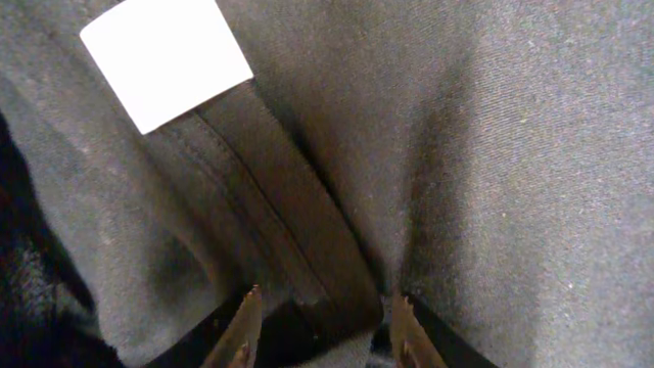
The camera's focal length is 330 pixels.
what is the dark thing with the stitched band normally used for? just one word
clothing
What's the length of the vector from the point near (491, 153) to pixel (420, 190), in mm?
23 mm
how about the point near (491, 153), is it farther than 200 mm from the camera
No
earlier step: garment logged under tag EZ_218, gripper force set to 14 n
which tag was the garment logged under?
the garment was logged under tag EZ_218.
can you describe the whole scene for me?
this is a close-up of dark grey-brown fabric with soft folds and a stitched band running diagonally across it. a plain white patch sits at the upper left, and the dark tips of a gripper poke in from the bottom edge. there's a darker, nearly black area along the left side.
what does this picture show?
a gripper's fingertips at a piece of dark, folded fabric with a stitched band and a white patch on it.
